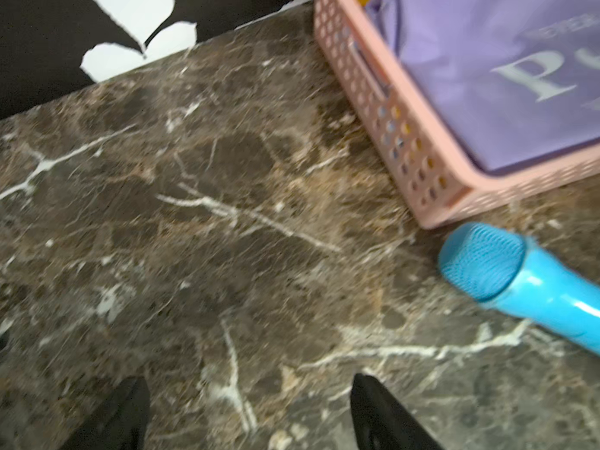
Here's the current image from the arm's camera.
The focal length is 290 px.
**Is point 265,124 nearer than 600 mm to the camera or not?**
Yes

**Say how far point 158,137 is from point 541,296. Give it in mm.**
Around 322 mm, point to point.

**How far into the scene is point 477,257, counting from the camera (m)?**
It's 0.204 m away.

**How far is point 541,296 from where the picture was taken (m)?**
Its depth is about 0.201 m.

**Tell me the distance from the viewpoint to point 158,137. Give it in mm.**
Roughly 279 mm.

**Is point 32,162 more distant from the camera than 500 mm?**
No

